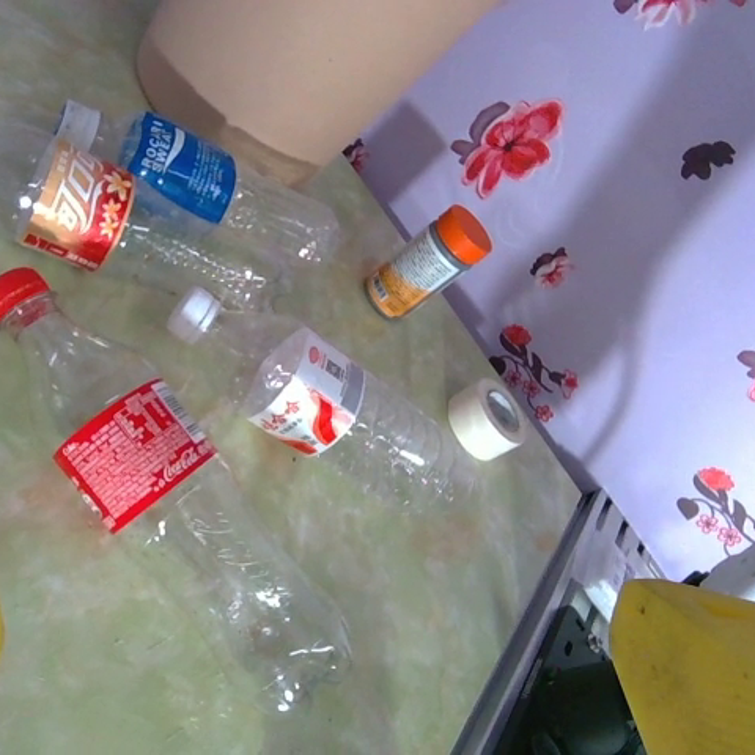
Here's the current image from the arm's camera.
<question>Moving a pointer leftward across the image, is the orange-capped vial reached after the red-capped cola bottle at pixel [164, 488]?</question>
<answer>no</answer>
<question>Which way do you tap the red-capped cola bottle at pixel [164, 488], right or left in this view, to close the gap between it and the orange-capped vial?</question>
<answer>right</answer>
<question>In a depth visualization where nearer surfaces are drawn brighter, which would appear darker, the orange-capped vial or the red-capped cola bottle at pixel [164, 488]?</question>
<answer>the orange-capped vial</answer>
